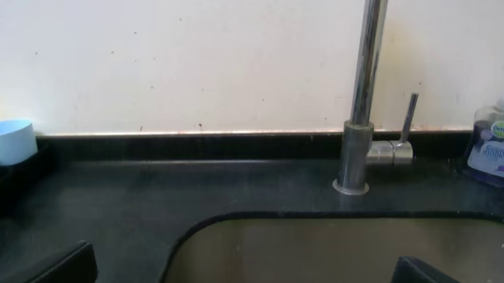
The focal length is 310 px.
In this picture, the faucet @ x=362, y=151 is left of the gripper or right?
Should be right.
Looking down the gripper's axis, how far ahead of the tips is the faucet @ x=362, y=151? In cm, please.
28.3cm in the pointing direction.
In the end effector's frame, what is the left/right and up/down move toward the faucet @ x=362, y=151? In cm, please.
You'd move 14.7cm right and 10.3cm down.
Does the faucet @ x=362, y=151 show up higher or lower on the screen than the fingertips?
In the camera image, the faucet @ x=362, y=151 appears higher than the fingertips.
